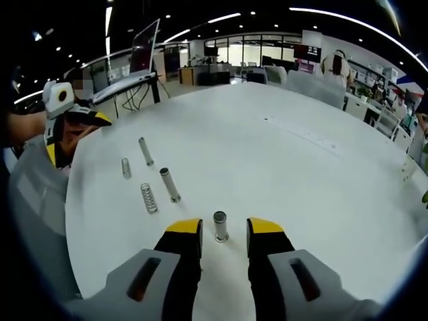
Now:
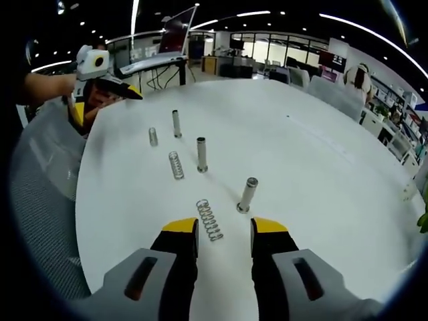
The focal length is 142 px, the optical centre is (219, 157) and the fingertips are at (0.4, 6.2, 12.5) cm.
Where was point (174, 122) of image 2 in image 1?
[143, 150]
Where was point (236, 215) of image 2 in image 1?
[215, 244]
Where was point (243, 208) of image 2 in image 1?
[222, 238]
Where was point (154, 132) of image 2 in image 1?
[127, 162]
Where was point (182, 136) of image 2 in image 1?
[154, 163]
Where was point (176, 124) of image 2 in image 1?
[145, 151]
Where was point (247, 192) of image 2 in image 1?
[218, 227]
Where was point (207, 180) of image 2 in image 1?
[181, 210]
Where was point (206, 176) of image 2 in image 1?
[179, 207]
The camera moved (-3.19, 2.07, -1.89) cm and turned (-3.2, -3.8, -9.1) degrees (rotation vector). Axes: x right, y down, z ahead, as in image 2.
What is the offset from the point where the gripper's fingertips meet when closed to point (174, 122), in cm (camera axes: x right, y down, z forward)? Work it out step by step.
Match in image 1: (143, 150)
Lens distortion: too large to triangulate
Depth by eye ≈ 25.9 cm
Right of the camera ≈ -8.7 cm
Down from the camera ≈ -6.8 cm
Offset = (right, down, depth) - fingertips = (-8.7, -6.8, 25.9) - (0.4, 6.2, 12.5) = (-9.1, -13.0, 13.4) cm
Would closing now pinch that exact spot? no
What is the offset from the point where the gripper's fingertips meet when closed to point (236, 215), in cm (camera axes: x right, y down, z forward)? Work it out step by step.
Match in image 1: (215, 244)
Lens distortion: too large to triangulate
Depth by eye ≈ 16.5 cm
Right of the camera ≈ 2.1 cm
Down from the camera ≈ 7.1 cm
Offset = (right, down, depth) - fingertips = (2.1, 7.1, 16.5) - (0.4, 6.2, 12.5) = (1.7, 0.9, 4.0) cm
Would closing now pinch that exact spot? no
